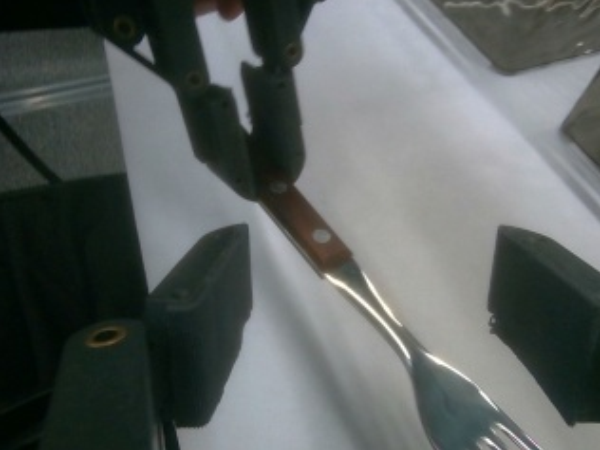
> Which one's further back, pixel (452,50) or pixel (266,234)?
pixel (452,50)
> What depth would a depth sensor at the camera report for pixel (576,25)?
0.251 meters
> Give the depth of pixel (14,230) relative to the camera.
0.265 meters
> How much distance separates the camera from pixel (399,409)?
0.154 meters
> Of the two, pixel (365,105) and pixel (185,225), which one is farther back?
pixel (365,105)
